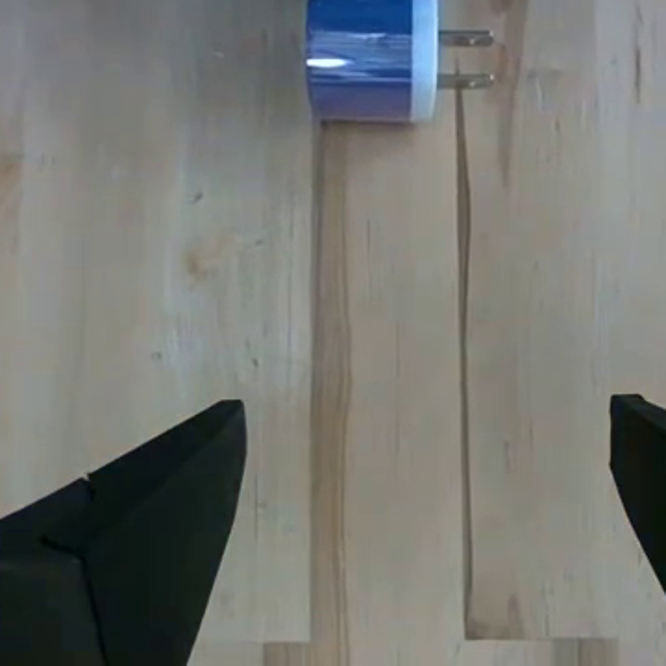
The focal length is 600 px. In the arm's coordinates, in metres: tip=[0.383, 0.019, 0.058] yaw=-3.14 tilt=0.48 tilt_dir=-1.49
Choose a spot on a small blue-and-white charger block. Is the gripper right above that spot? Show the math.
Small blue-and-white charger block: pixel (372, 52)
Spot straight below the gripper: (430, 418)
Gap right in the picture ≈ -0.016 m
Gap up in the picture ≈ 0.093 m
Picture right, in the arm's axes = (cos(yaw), sin(yaw)) = (cos(-3.14), sin(-3.14)) = (-1.000, -0.002)
Picture up, in the arm's axes = (-sin(yaw), cos(yaw)) = (0.002, -1.000)
Move = gap right × picture right + gap up × picture up = -0.016 × (-1.000, -0.002) + 0.093 × (0.002, -1.000) = (0.016, -0.093) m
Goal = tip + move = (0.383, 0.019) + (0.016, -0.093) = (0.399, -0.074) m
Length of the move = √(0.016² + (-0.093)²) = 0.094 m
Lined up (within 0.02 m)? 0.094 ≥ 0.02, so no
